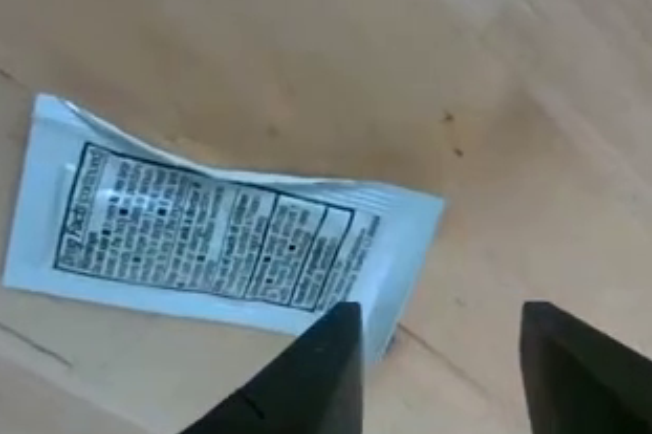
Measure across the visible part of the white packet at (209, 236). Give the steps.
Physical size ≈ 6.6 cm
Opposite edges: (20, 189), (412, 287)
Size in pixels = √((412 − 20)² + (287 − 189)²) = 404 px
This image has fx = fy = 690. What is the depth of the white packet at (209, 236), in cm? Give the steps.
Distance from the camera = focal length × physical size ÷ size in pixels = 690 × 6.6 ÷ 404 = 11.3 cm
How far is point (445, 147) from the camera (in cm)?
11.7
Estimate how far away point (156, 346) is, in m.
0.119
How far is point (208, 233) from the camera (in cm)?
11.2
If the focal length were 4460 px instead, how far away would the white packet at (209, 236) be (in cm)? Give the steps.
Distance from the camera = focal length × physical size ÷ size in pixels = 4460 × 6.6 ÷ 404 = 72.9 cm
